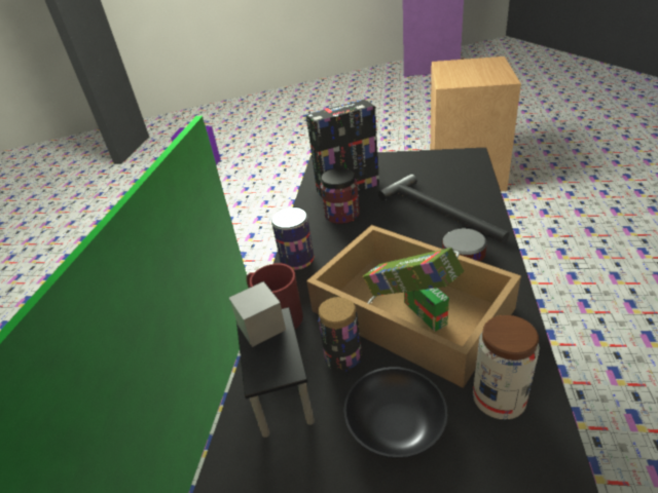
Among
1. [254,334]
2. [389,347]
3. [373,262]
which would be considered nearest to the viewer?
[254,334]

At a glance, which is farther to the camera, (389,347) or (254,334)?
(389,347)

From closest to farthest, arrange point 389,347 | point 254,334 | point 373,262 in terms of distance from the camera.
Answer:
point 254,334 < point 389,347 < point 373,262

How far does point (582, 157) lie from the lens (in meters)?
2.50

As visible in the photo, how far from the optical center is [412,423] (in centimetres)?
66.0

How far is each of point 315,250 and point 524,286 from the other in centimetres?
42.7

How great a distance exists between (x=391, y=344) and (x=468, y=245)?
0.926 feet

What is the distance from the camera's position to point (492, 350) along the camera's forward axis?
23.15 inches

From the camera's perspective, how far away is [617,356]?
146.9 cm

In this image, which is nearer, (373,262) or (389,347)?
(389,347)

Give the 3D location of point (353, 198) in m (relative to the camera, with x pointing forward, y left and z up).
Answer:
(1.059, -0.055, 0.108)

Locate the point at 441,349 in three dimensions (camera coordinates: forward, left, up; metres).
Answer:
(0.687, -0.165, -0.152)

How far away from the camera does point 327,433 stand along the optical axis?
66.7 cm

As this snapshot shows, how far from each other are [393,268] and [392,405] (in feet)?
0.68

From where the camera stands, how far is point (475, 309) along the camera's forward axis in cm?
82.4

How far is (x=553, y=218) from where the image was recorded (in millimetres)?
2090

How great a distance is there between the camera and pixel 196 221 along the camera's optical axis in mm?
1341

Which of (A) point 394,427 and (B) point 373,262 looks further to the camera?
(B) point 373,262

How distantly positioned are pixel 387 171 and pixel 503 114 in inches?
42.59

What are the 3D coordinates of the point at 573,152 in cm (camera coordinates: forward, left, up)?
(255.1, -133.1, 51.2)

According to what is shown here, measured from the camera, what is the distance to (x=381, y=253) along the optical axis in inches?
37.40

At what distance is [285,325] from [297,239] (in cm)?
26.7

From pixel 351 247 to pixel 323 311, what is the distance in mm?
219
